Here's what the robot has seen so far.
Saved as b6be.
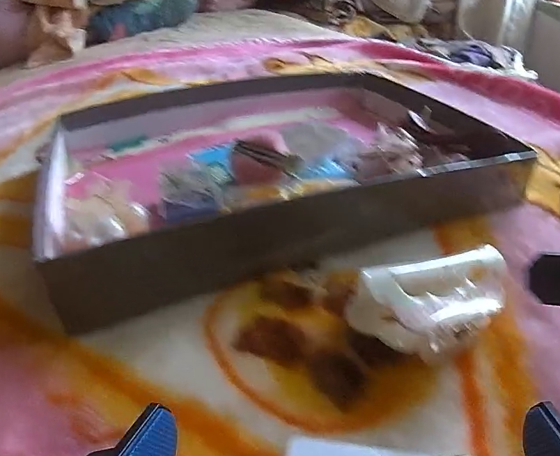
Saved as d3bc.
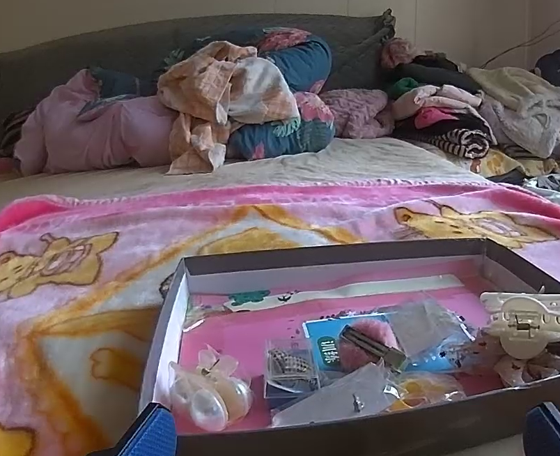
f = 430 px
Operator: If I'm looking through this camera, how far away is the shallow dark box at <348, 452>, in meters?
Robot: Approx. 0.176 m
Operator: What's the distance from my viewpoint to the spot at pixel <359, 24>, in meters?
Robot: Approx. 2.007 m
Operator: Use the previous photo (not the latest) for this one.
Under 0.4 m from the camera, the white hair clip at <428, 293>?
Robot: Yes
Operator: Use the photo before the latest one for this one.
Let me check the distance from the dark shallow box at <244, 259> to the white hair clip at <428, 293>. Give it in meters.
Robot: Approx. 0.081 m
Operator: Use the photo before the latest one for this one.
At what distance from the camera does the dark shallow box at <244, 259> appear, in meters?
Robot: Approx. 0.192 m
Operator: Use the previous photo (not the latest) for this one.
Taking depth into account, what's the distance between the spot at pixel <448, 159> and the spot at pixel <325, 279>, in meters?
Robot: Approx. 0.124 m
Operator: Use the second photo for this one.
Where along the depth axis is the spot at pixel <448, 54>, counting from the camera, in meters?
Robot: Approx. 2.198 m
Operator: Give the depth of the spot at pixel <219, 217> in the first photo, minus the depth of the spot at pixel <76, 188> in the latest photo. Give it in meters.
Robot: -0.889 m
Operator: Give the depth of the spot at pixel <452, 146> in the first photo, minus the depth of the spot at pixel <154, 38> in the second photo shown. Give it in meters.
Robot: -1.653 m
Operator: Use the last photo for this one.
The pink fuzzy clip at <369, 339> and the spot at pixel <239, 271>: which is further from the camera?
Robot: The spot at pixel <239, 271>
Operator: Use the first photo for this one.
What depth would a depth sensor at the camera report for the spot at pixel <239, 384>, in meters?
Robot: Approx. 0.149 m
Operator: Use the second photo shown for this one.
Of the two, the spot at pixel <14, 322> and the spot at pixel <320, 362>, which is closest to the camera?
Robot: The spot at pixel <320, 362>
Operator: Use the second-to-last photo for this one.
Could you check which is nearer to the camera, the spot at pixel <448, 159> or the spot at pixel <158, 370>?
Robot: The spot at pixel <158, 370>
